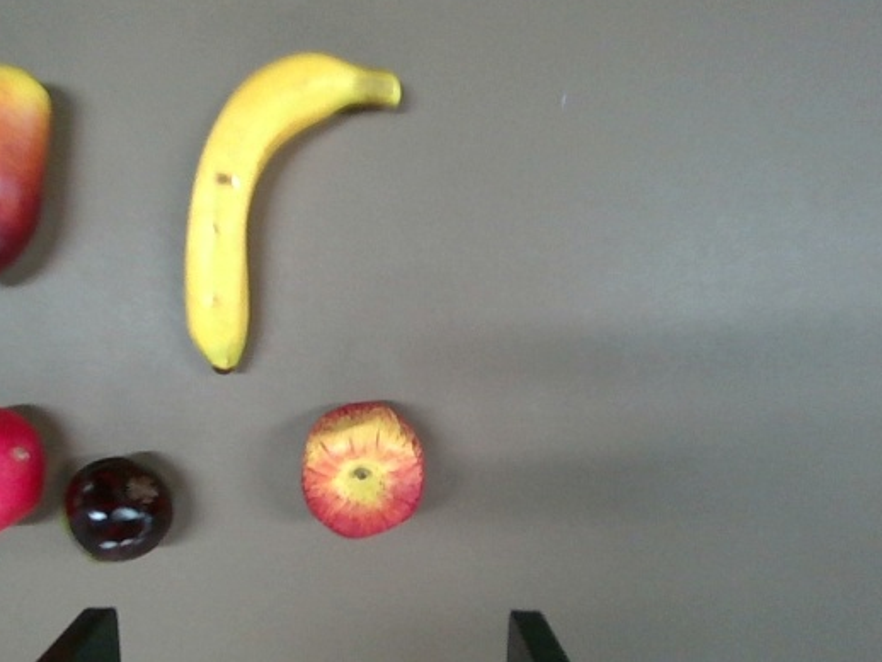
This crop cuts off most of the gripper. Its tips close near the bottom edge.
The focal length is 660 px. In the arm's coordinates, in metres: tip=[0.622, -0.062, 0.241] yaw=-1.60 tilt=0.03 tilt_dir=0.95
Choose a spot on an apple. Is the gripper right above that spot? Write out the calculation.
Apple: pixel (361, 453)
Spot straight below the gripper: (344, 492)
Offset right in the image ≈ 0.009 m
Offset up in the image ≈ 0.020 m
Image right, in the arm's axes = (cos(yaw), sin(yaw)) = (cos(-1.60), sin(-1.60)) = (-0.029, -1.000)
Image up, in the arm's axes = (-sin(yaw), cos(yaw)) = (1.000, -0.029)
Move = offset right · image right + offset up · image up = 0.009 · (-0.029, -1.000) + 0.020 · (1.000, -0.029) = (0.020, -0.010) m
New position = tip + move = (0.622, -0.062) + (0.020, -0.010) = (0.642, -0.072) m
Length of the move = √(0.020² + (-0.010)²) = 0.022 m
Lined up (within 0.02 m)? 0.022 ≥ 0.02, so no
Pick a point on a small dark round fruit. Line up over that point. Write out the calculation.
Small dark round fruit: pixel (120, 509)
Spot straight below the gripper: (344, 492)
Offset right in the image ≈ -0.125 m
Offset up in the image ≈ -0.012 m
Image right, in the arm's axes = (cos(yaw), sin(yaw)) = (cos(-1.60), sin(-1.60)) = (-0.029, -1.000)
Image up, in the arm's axes = (-sin(yaw), cos(yaw)) = (1.000, -0.029)
Move = offset right · image right + offset up · image up = -0.125 · (-0.029, -1.000) + (-0.012) · (1.000, -0.029) = (-0.008, 0.125) m
New position = tip + move = (0.622, -0.062) + (-0.008, 0.125) = (0.614, 0.063) m
Length of the move = √((-0.008)² + 0.125²) = 0.125 m
Lined up before moving (within 0.02 m)? 0.125 ≥ 0.02, so no
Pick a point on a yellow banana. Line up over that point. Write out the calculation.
Yellow banana: pixel (293, 92)
Spot straight below the gripper: (344, 492)
Offset right in the image ≈ -0.024 m
Offset up in the image ≈ 0.211 m
Image right, in the arm's axes = (cos(yaw), sin(yaw)) = (cos(-1.60), sin(-1.60)) = (-0.029, -1.000)
Image up, in the arm's axes = (-sin(yaw), cos(yaw)) = (1.000, -0.029)
Move = offset right · image right + offset up · image up = -0.024 · (-0.029, -1.000) + 0.211 · (1.000, -0.029) = (0.212, 0.018) m
New position = tip + move = (0.622, -0.062) + (0.212, 0.018) = (0.834, -0.044) m
Length of the move = √(0.212² + 0.018²) = 0.213 m
Lined up before moving (within 0.02 m)? 0.213 ≥ 0.02, so no
